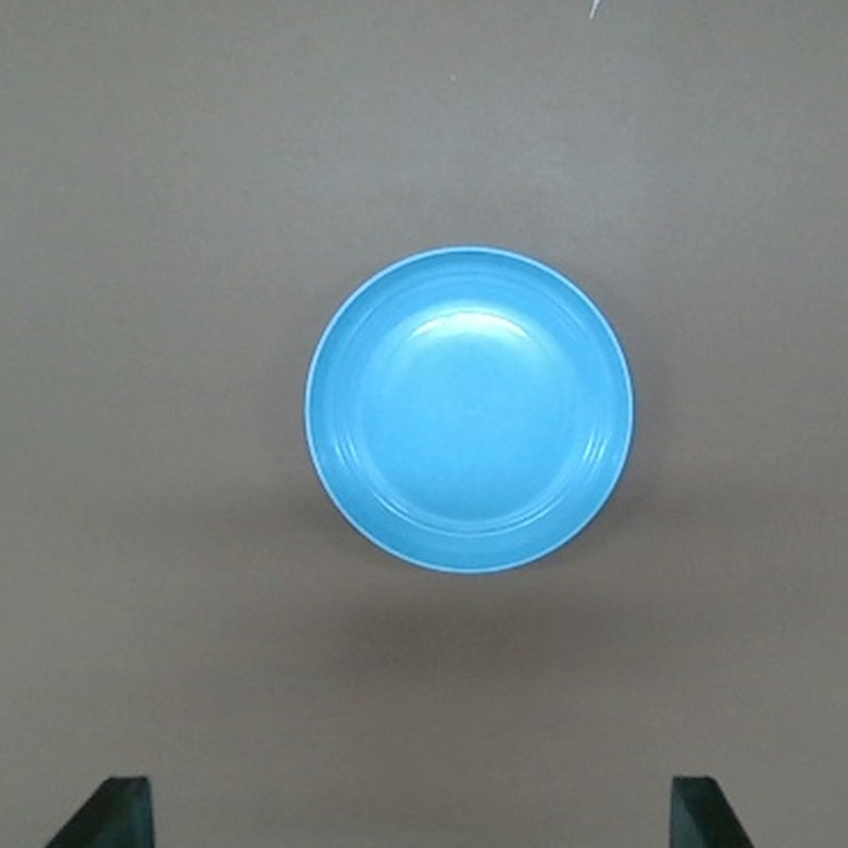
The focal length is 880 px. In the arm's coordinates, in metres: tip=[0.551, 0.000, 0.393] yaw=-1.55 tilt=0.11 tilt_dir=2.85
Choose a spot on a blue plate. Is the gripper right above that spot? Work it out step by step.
Blue plate: pixel (470, 395)
Spot straight below the gripper: (474, 440)
Offset right in the image ≈ -0.002 m
Offset up in the image ≈ 0.028 m
Image right, in the arm's axes = (cos(yaw), sin(yaw)) = (cos(-1.55), sin(-1.55)) = (0.021, -1.000)
Image up, in the arm's axes = (-sin(yaw), cos(yaw)) = (1.000, 0.021)
Move = offset right × image right + offset up × image up = -0.002 × (0.021, -1.000) + 0.028 × (1.000, 0.021) = (0.028, 0.003) m
Target = tip + move = (0.551, 0.000) + (0.028, 0.003) = (0.579, 0.003) m
Distance to move = √(0.028² + 0.003²) = 0.028 m
Lined up (within 0.02 m)? 0.028 ≥ 0.02, so no
